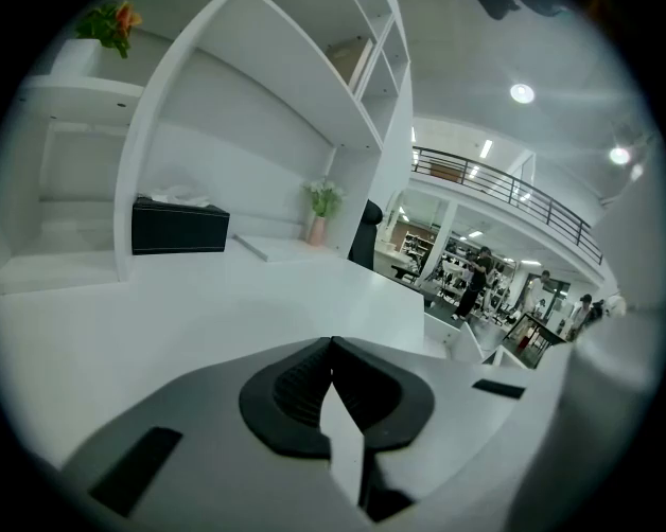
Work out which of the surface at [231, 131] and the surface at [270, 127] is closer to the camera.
the surface at [231, 131]

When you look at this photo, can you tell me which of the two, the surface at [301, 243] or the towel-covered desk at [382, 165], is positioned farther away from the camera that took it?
not found

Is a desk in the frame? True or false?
true

